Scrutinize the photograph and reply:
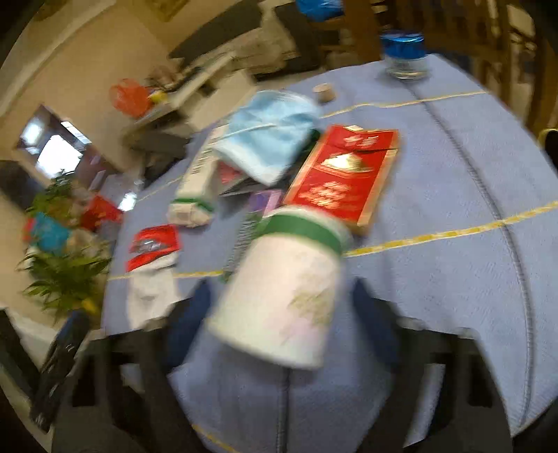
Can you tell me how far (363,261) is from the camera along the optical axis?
13.0cm

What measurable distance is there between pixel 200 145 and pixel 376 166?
293mm

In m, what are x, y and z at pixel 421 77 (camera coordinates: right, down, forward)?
(0.183, -0.192, 0.184)

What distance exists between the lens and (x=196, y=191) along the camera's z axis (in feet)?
0.700

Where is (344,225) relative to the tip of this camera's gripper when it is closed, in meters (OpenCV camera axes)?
(0.040, -0.036, 0.005)

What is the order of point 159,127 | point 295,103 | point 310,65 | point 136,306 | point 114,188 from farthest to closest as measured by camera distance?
point 114,188, point 159,127, point 310,65, point 136,306, point 295,103

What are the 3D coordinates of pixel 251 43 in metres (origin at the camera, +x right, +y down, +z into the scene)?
(-0.215, -1.334, 1.144)

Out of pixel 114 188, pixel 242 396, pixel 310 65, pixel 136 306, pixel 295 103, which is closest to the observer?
pixel 242 396

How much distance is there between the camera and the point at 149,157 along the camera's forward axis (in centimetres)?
35.9

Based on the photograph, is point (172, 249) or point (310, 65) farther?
point (310, 65)

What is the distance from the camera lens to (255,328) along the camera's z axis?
7.7 centimetres

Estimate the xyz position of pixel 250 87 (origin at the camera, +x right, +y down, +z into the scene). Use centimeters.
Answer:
(-21.5, -95.2, 125.5)

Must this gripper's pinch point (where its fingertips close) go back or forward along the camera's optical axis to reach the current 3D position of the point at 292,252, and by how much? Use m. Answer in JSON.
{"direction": "back", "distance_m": 0.032}

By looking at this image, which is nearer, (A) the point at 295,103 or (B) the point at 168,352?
(B) the point at 168,352

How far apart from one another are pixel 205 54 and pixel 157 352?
2902mm

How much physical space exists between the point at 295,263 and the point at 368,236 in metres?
0.068

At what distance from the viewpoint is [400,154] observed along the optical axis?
0.154m

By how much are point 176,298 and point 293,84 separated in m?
0.331

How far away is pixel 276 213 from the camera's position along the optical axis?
117mm

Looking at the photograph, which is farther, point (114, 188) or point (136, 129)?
point (114, 188)

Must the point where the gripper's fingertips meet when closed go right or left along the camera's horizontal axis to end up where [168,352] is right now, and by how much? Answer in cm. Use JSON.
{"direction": "left", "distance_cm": 4.6}

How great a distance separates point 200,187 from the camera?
21.4 cm

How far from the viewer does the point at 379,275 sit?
0.398ft

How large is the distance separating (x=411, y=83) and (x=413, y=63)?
0.028m

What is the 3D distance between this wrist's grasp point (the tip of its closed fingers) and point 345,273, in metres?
0.041

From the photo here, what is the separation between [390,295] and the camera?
4.42 inches

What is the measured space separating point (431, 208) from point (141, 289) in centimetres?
27.4
